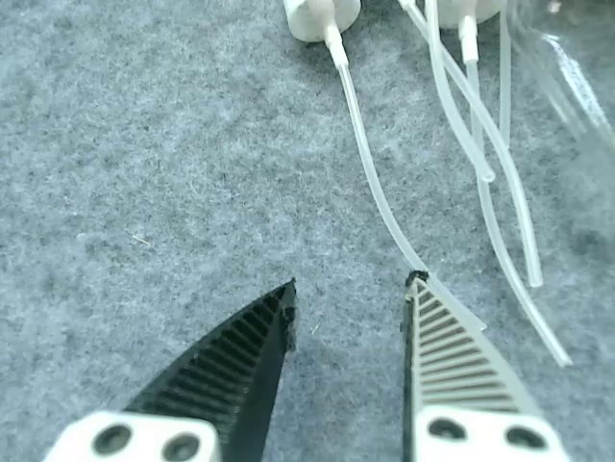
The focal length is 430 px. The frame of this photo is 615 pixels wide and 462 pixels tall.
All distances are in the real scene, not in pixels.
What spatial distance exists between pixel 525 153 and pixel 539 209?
0.057 feet

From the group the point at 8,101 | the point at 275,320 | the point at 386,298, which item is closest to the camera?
the point at 275,320

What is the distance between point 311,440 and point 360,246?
61mm

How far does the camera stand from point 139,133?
0.15m

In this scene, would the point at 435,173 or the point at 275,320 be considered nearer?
the point at 275,320

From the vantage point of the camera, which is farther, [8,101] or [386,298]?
[8,101]

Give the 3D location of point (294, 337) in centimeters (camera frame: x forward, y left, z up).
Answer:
(13.1, 0.4, -3.2)

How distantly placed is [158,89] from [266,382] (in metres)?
0.11

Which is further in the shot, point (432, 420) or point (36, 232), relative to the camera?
point (36, 232)

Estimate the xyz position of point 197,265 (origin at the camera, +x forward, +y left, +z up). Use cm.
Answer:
(14.4, 3.6, -1.1)

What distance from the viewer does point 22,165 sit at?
0.516 feet

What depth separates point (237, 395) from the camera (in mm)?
89

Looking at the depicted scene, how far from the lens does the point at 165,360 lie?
14.3 centimetres

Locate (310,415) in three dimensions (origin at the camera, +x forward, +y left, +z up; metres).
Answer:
(0.134, -0.001, -0.057)

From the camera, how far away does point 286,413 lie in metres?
0.14

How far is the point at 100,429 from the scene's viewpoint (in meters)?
0.07

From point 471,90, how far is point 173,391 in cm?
11.8

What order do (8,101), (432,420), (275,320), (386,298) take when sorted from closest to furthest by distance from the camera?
(432,420), (275,320), (386,298), (8,101)

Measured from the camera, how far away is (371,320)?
0.440ft

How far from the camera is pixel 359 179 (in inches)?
5.48

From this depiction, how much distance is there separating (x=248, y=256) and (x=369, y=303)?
4.2 cm

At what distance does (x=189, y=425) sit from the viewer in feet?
0.24

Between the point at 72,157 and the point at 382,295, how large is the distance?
11.8 centimetres
